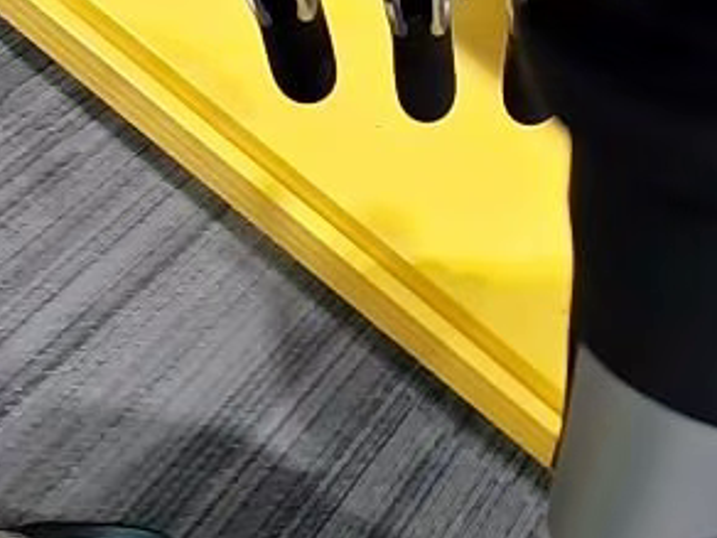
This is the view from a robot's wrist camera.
Estimate the real-world distance between the surface at <212, 396> and the surface at <92, 502>. Reply in plain English.
Roughly 9.6 cm in a straight line.
Which of the two, the surface at <686, 495> or the surface at <38, 197>, is further from the camera? Reply in plain English.
The surface at <38, 197>, by depth.
Work out how far the surface at <212, 396> is from the camera's viewpoint. Reply in plain English.
Around 54.8 cm.
hey which is further back, the surface at <92, 502> or the surface at <60, 195>
Reply in plain English.
The surface at <60, 195>, by depth.
